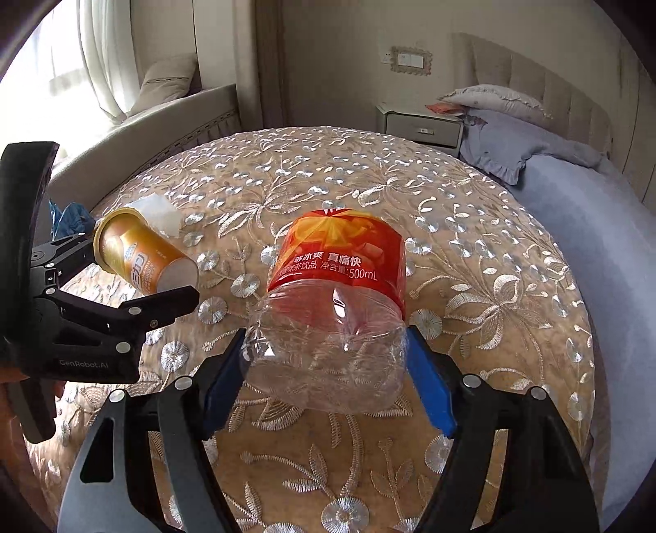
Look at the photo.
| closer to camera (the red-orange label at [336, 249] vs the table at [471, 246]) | the red-orange label |
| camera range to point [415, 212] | 0.254 meters |
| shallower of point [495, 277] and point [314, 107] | point [495, 277] |
